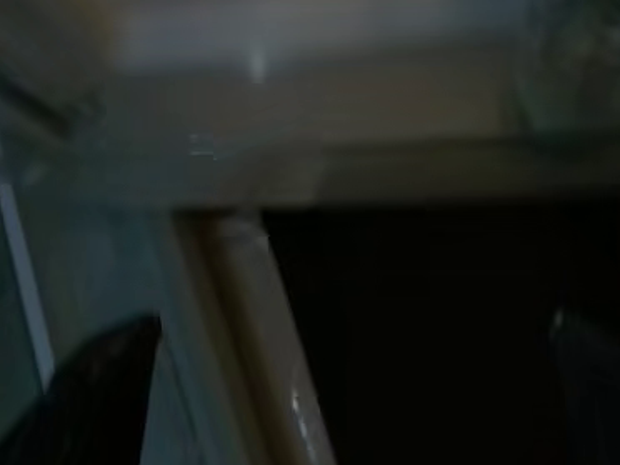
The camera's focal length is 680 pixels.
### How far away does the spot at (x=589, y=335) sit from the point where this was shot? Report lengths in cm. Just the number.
9.7

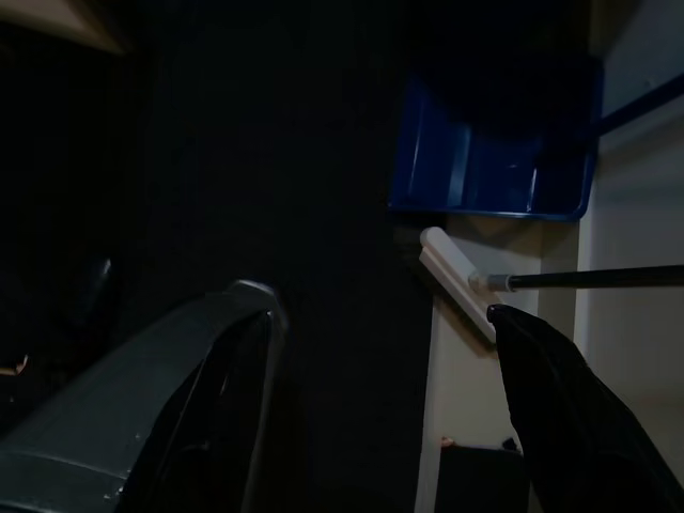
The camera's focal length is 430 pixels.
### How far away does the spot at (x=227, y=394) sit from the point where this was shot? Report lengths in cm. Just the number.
7.8

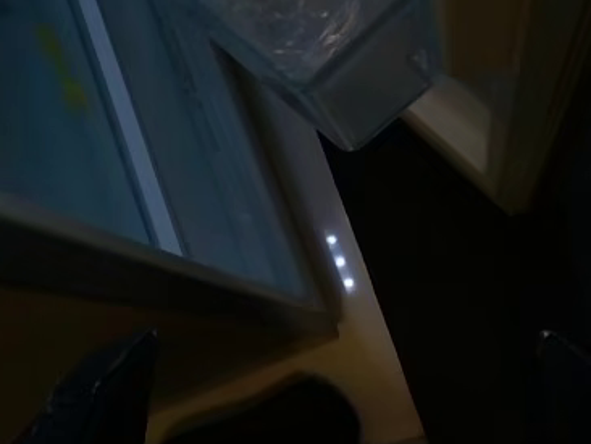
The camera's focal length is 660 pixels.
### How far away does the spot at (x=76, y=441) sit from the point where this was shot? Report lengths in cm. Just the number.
7.5

